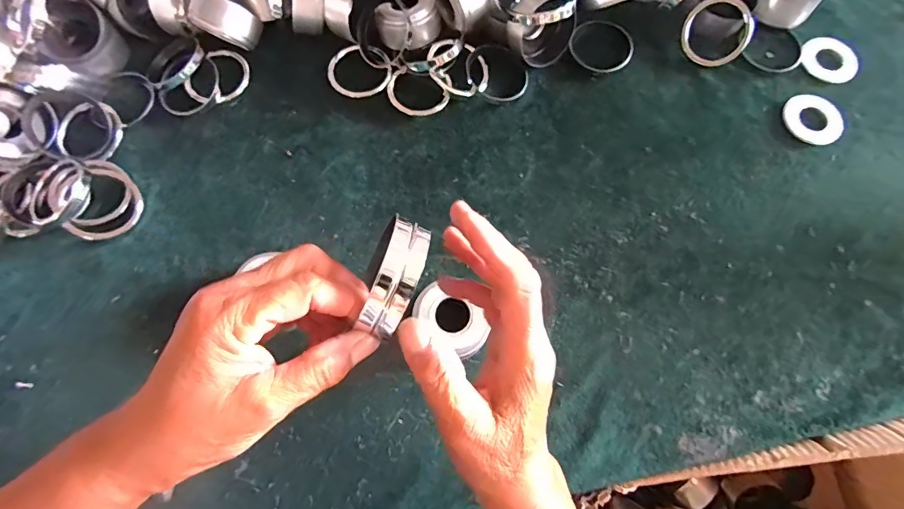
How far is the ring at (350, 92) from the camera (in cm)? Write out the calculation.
Endpoints: (326, 72), (392, 72)
True span ≈ 7.0 cm
Span in the image = 392 − 326 = 66 px
Focal length ≈ 450 px
Depth = focal length × true span ÷ span in the image = 450 × 7.0 ÷ 66 = 47.7 cm
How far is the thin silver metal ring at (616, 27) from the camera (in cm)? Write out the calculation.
Endpoints: (567, 47), (634, 47)
True span ≈ 7.3 cm
Span in the image = 634 − 567 = 67 px
Depth = focal length × true span ÷ span in the image = 450 × 7.3 ÷ 67 = 49.0 cm
